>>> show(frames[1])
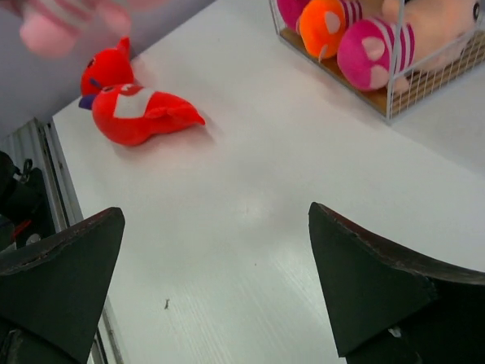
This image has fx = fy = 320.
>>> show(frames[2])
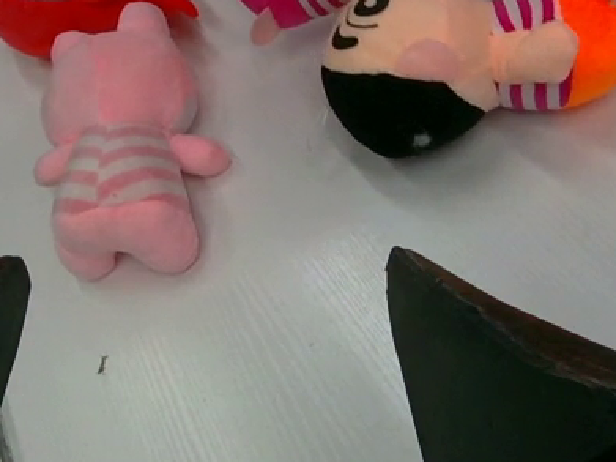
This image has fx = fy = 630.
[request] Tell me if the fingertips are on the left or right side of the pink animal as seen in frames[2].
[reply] Right
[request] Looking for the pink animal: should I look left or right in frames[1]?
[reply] Left
